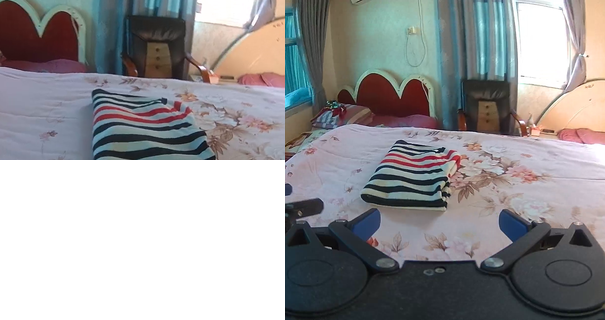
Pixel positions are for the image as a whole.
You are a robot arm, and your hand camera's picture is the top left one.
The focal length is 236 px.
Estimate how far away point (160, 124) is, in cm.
48.9
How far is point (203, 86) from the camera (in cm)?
80.3
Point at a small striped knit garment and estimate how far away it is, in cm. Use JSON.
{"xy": [148, 138], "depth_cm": 42.4}
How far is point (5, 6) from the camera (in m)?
1.574
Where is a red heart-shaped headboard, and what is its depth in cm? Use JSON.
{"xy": [27, 35], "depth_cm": 171.2}
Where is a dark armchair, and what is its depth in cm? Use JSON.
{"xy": [158, 45], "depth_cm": 167.8}
